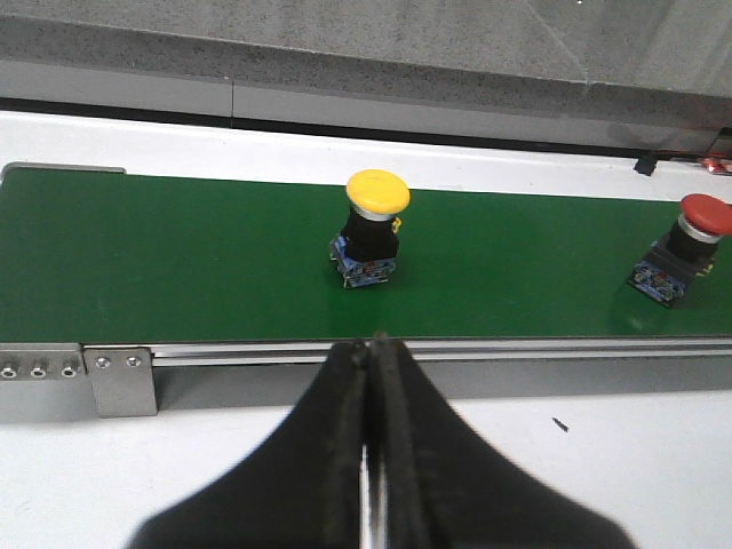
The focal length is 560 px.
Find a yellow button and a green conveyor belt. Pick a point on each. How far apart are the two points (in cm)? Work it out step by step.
Yellow button: pixel (378, 191), depth ~ 32.9 cm
Green conveyor belt: pixel (112, 257), depth ~ 34.5 cm
Gap across the image ~ 16.6 cm
Depth gap = 34.5 - 32.9 = 1.6 cm
Straight-line distance = sqrt(gap across the image**2 + depth gap**2) = sqrt(16.6**2 + 1.6**2) = 16.7 cm
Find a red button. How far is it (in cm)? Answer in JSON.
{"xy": [705, 211], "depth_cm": 37.8}
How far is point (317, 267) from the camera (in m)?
0.370
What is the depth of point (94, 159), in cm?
51.0
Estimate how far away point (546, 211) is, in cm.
46.4
